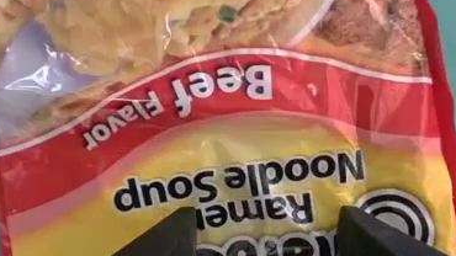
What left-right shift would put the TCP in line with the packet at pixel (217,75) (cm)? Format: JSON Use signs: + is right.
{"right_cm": -1.6}
